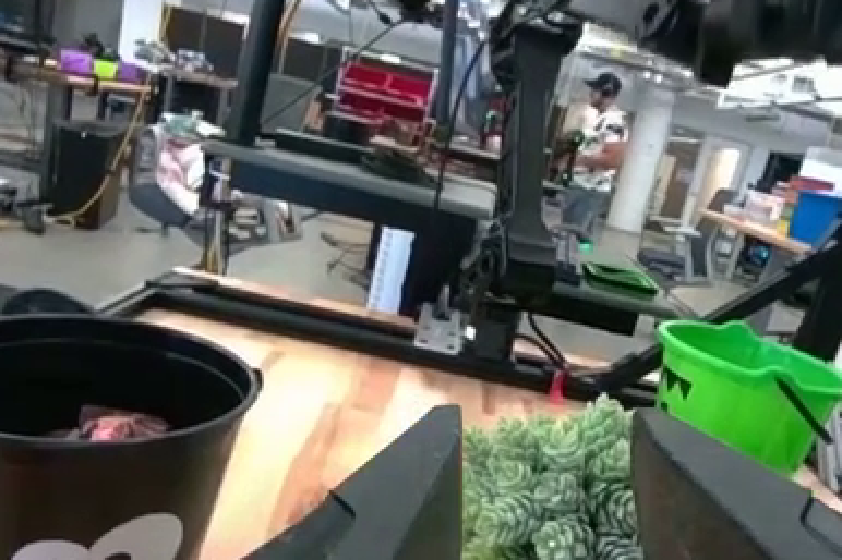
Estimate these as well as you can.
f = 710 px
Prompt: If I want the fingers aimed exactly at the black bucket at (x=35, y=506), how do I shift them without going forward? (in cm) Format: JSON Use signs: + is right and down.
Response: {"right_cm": -17.8, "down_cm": 10.1}

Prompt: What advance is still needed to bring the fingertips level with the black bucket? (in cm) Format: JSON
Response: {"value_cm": 12.4}

